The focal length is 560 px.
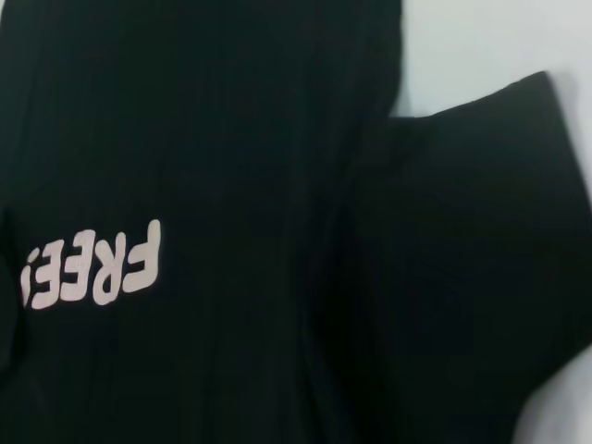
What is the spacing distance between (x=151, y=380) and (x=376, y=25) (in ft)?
0.824

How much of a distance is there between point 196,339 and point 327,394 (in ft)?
0.321

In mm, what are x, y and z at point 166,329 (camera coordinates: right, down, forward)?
(-85, 67, 353)

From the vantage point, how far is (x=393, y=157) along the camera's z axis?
0.286 metres

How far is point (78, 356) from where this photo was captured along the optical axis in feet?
1.319

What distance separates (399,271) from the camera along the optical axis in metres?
0.272

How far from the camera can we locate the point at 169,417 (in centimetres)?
33.3

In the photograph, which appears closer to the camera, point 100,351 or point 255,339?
point 255,339

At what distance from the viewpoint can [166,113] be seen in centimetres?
41.6

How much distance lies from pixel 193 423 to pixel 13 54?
50.6 cm

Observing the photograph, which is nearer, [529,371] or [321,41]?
[529,371]

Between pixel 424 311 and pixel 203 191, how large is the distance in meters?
0.171

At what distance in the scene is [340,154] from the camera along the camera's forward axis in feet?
0.997

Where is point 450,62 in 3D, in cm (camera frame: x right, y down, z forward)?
(7.4, -8.0, 28.1)

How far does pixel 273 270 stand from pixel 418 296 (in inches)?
3.37

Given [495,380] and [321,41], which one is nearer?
[495,380]

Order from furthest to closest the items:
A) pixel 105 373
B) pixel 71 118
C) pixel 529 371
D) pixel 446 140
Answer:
pixel 71 118, pixel 105 373, pixel 446 140, pixel 529 371

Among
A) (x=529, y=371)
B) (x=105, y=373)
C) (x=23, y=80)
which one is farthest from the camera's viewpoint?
(x=23, y=80)

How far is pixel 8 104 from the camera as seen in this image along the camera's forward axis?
597 millimetres

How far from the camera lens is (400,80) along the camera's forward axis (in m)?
0.297

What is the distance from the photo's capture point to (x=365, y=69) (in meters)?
0.312

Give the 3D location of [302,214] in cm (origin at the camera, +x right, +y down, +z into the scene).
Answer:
(0.0, -0.5, 30.8)

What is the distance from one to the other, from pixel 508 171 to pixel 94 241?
1.006 ft
